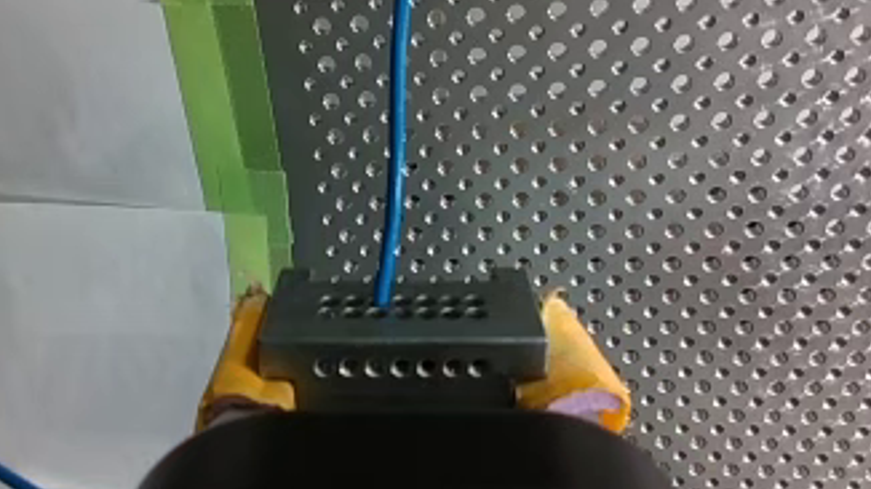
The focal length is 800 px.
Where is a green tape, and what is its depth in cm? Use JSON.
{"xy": [209, 94], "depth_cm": 44.4}
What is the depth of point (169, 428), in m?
0.56
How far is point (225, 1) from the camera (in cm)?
42.1
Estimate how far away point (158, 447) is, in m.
0.56
